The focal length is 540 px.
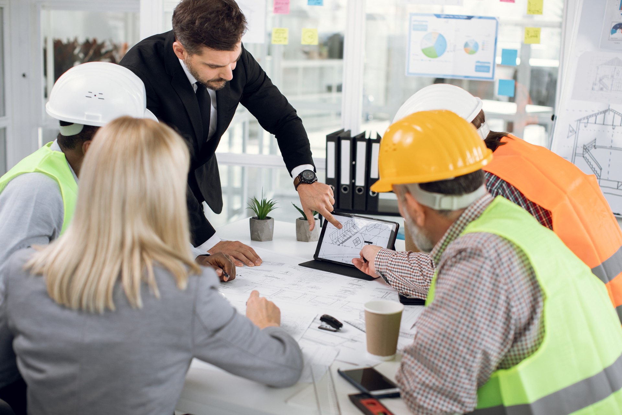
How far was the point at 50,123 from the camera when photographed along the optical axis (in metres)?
4.18

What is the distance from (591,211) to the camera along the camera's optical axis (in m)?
1.52

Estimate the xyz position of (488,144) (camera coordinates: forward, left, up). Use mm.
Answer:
(1715, -564, 201)

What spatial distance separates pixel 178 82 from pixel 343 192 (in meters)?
1.13

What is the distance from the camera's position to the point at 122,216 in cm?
94

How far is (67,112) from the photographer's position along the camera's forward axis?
4.88ft

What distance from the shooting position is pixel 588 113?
287 cm

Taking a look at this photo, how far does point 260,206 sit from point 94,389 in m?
1.25

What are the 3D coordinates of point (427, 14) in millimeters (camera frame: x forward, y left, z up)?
(2959, -639, 1059)

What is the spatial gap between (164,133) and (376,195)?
1967 mm

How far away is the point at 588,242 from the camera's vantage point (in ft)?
4.75

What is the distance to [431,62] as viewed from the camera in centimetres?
303

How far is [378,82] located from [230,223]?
192 centimetres

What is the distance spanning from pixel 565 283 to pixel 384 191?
1.41 feet

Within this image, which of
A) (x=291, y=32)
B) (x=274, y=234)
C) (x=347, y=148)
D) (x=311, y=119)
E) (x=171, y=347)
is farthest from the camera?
(x=311, y=119)

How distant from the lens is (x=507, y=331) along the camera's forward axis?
3.17ft

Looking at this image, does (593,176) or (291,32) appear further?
(291,32)

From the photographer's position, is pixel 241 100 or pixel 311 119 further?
pixel 311 119

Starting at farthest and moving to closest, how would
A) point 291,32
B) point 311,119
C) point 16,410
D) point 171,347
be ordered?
1. point 311,119
2. point 291,32
3. point 16,410
4. point 171,347

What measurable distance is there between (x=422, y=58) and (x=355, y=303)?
6.39 feet

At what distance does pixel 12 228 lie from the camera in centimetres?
128

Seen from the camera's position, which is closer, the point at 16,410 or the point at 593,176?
the point at 16,410

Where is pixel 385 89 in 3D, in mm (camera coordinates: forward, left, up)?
(3883, -537, 848)
